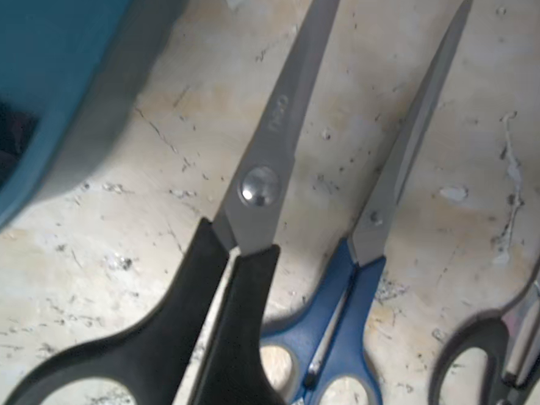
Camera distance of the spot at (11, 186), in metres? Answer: 0.098 metres
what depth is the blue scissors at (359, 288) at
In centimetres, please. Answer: 15.8 centimetres
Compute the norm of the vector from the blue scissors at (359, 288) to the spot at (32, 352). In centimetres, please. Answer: 13.9 centimetres
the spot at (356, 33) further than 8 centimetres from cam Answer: yep
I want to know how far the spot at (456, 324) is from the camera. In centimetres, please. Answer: 16.6 centimetres
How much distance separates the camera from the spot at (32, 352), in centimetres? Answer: 17.2 centimetres
